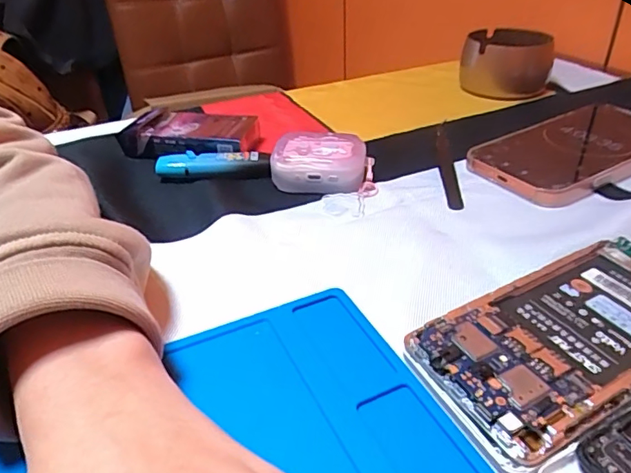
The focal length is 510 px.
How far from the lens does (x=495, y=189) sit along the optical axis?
1.150 ft

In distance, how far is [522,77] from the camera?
1.695ft

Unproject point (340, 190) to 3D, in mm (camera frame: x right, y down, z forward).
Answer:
(17, -32, 351)

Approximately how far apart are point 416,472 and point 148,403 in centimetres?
9.5

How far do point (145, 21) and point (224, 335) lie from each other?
3.611 feet

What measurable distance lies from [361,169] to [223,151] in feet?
0.37

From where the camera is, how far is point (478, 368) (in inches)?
7.90

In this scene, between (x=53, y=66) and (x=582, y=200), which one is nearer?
(x=582, y=200)

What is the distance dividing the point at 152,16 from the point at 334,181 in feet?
3.21

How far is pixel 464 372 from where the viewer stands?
19.9 cm

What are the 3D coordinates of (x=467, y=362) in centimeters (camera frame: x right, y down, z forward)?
(6.1, 5.0, 20.3)

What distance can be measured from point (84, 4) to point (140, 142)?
102.7cm

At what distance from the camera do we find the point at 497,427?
183 mm

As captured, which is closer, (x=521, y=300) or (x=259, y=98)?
(x=521, y=300)

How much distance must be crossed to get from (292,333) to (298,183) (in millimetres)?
141

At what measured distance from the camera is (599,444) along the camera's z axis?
17.5 cm

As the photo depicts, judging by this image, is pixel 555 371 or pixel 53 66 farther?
pixel 53 66

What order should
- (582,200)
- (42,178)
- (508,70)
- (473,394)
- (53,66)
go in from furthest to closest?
1. (53,66)
2. (508,70)
3. (582,200)
4. (42,178)
5. (473,394)

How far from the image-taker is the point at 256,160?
0.38 metres

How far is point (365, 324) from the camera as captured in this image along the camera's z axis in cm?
24.1

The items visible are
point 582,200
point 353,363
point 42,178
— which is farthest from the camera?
point 582,200

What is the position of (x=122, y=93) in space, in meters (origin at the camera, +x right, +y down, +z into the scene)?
(-0.450, -0.332, 1.198)

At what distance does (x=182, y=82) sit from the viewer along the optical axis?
1.20 metres
